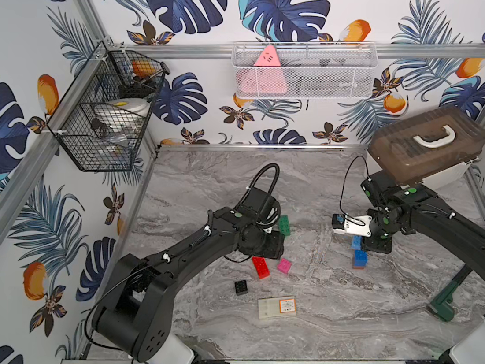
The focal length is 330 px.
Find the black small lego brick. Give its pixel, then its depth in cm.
(241, 287), 88.5 cm
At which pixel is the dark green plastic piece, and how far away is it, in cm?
(441, 305), 85.7 cm
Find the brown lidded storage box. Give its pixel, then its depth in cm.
(410, 149), 94.4 cm
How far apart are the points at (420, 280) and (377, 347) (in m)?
0.225
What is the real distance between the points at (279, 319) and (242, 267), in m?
0.181
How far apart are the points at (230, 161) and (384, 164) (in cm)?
54.7
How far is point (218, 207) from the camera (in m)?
1.074
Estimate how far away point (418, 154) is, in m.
0.940
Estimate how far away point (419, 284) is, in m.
0.910
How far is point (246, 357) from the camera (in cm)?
79.7
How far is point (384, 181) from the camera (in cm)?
70.5
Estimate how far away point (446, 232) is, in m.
0.550
